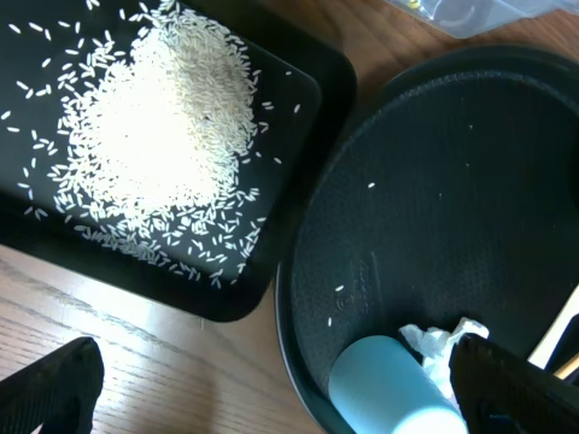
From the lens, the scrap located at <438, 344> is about 32 centimeters away.
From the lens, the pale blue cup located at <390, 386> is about 25 centimeters away.
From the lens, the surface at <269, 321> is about 30 centimeters away.
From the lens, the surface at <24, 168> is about 24 centimeters away.
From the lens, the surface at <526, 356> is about 36 centimeters away.
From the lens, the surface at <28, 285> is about 25 centimeters away.
